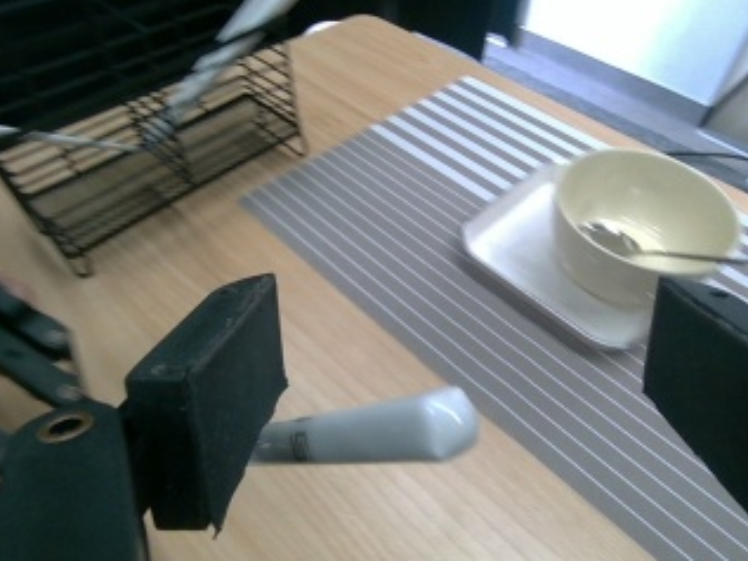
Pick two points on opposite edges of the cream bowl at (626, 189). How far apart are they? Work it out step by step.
Physical span ≈ 11.9 cm
Opposite edges: (553, 227), (739, 227)
Span in the image = 739 − 553 = 186 px
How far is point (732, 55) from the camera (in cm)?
148.9
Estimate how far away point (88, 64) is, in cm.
113.1
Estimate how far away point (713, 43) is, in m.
1.505
